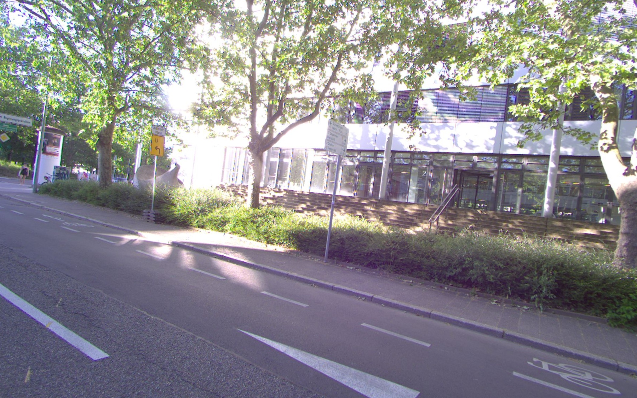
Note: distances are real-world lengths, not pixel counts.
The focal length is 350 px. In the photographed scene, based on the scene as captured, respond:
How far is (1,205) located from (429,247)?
16.2 metres

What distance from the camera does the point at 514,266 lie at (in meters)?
7.18

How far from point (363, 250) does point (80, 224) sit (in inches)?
360

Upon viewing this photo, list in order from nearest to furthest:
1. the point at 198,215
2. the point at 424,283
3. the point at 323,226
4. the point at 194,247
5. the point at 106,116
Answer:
the point at 424,283
the point at 194,247
the point at 323,226
the point at 198,215
the point at 106,116

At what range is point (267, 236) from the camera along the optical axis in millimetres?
10670

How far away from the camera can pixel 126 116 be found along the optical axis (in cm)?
2247

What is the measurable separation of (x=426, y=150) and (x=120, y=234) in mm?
16807

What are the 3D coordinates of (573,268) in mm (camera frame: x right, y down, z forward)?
(4914, 1292, 6582)

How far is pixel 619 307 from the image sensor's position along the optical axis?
6.24m

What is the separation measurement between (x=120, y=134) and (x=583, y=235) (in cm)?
2189

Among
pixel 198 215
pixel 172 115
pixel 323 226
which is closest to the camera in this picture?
pixel 323 226

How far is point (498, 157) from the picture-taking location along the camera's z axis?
23.3 metres

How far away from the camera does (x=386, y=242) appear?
887 centimetres

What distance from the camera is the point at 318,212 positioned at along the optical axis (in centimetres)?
1784

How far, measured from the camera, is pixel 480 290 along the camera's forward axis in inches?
290

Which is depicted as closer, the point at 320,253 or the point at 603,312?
the point at 603,312

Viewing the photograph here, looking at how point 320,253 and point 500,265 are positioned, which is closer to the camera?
point 500,265

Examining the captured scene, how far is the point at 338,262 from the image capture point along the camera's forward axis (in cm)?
922

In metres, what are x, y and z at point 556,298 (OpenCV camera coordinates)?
(4.72, 1.91, 6.76)

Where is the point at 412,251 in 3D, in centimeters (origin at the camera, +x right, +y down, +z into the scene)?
(230, 123, 843)

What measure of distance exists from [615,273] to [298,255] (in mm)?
7035

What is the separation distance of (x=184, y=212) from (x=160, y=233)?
1739 mm
